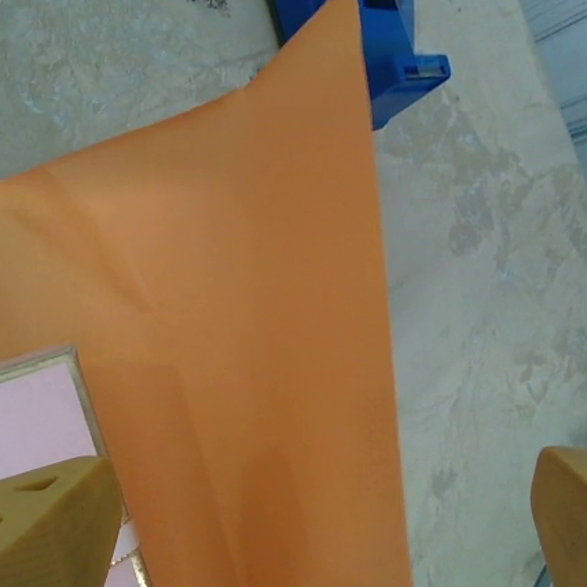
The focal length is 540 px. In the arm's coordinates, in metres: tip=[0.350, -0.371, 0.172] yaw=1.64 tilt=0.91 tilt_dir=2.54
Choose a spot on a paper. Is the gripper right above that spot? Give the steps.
Paper: pixel (201, 250)
Spot straight below the gripper: (81, 428)
Error right in the image ≈ 0.046 m
Error up in the image ≈ 0.079 m
Image right, in the arm's axes = (cos(yaw), sin(yaw)) = (cos(1.64), sin(1.64)) = (-0.069, 0.998)
Image up, in the arm's axes = (-sin(yaw), cos(yaw)) = (-0.998, -0.069)
Move = error right · image right + error up · image up = 0.046 · (-0.069, 0.998) + 0.079 · (-0.998, -0.069) = (-0.082, 0.040) m
Target = tip + move = (0.350, -0.371) + (-0.082, 0.040) = (0.268, -0.331) m
Distance to move = √((-0.082)² + 0.040²) = 0.091 m
Lined up (within 0.02 m)? 0.091 ≥ 0.02, so no
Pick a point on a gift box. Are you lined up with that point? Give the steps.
Gift box: pixel (6, 419)
Spot straight below the gripper: (81, 428)
Error right in the image ≈ -0.037 m
Error up in the image ≈ 0.007 m
Image right, in the arm's axes = (cos(yaw), sin(yaw)) = (cos(1.64), sin(1.64)) = (-0.069, 0.998)
Image up, in the arm's axes = (-sin(yaw), cos(yaw)) = (-0.998, -0.069)
Move = error right · image right + error up · image up = -0.037 · (-0.069, 0.998) + 0.007 · (-0.998, -0.069) = (-0.004, -0.037) m
Target = tip + move = (0.350, -0.371) + (-0.004, -0.037) = (0.346, -0.408) m
Distance to move = √((-0.004)² + (-0.037)²) = 0.037 m
Lined up (within 0.02 m)? 0.037 ≥ 0.02, so no
